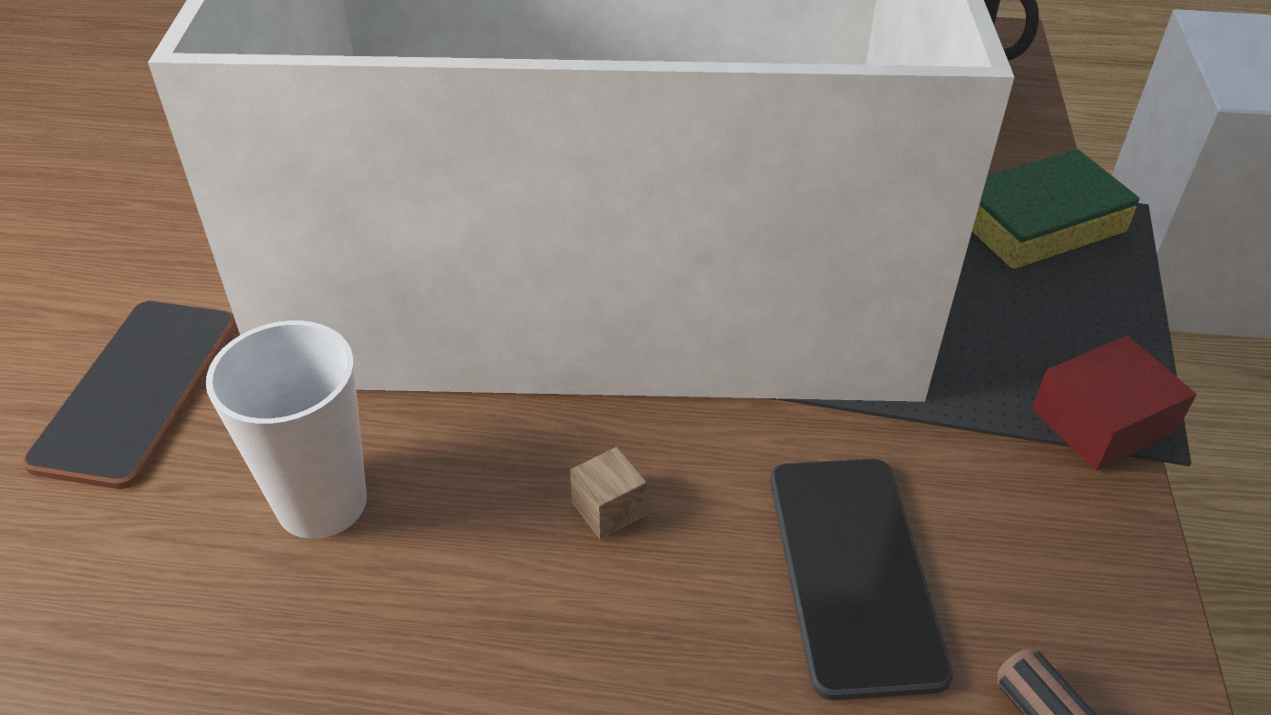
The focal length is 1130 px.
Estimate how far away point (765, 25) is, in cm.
82.1
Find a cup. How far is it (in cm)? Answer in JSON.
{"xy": [303, 445], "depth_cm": 54.2}
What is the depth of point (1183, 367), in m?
2.008
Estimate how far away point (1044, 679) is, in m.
0.522
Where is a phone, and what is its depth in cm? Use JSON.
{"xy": [857, 582], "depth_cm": 57.8}
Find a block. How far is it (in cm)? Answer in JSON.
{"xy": [1112, 402], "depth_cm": 62.9}
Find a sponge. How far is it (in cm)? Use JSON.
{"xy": [1051, 208], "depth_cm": 75.9}
